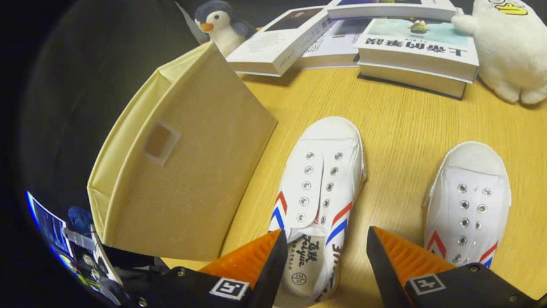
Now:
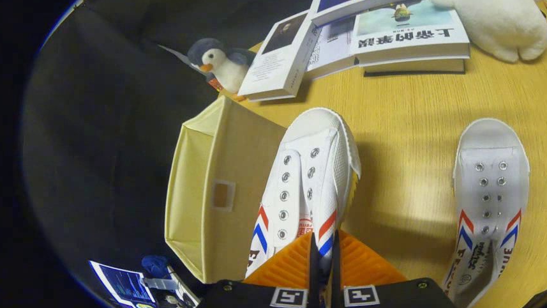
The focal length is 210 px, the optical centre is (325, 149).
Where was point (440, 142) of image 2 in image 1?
[420, 158]
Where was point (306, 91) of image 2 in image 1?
[293, 75]
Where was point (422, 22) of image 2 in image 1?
[437, 38]
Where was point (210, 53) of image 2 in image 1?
[217, 15]
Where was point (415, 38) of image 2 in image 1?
[426, 49]
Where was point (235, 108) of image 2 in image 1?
[216, 58]
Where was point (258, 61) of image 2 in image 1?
[258, 36]
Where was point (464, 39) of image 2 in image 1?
[475, 62]
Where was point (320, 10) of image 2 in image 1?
[340, 5]
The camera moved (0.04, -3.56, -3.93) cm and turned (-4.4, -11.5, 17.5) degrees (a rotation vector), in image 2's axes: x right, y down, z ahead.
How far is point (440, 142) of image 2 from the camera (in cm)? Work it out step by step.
Match in image 1: (420, 158)
Lens distortion: too large to triangulate
Depth by eye: about 24.4 cm
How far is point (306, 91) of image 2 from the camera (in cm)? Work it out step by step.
Match in image 1: (293, 75)
Lens distortion: too large to triangulate
Depth by eye: about 43.2 cm
